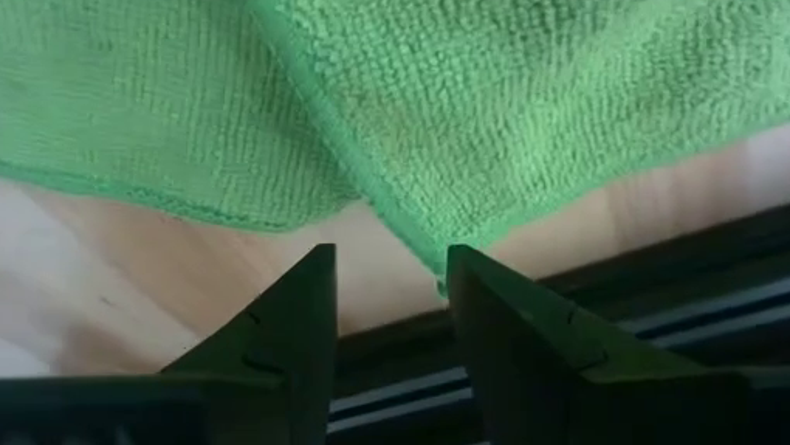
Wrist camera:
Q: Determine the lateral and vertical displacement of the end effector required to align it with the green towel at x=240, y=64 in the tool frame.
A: 33 mm to the left; 42 mm up
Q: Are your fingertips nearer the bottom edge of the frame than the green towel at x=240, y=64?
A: yes
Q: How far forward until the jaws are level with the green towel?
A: 5 mm
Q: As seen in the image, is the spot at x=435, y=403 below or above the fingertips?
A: below
